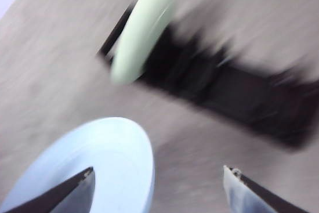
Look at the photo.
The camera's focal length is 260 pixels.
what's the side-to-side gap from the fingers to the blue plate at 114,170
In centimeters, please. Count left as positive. 5.7
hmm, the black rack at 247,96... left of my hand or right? right
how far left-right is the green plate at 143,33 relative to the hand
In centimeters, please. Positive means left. 3.2
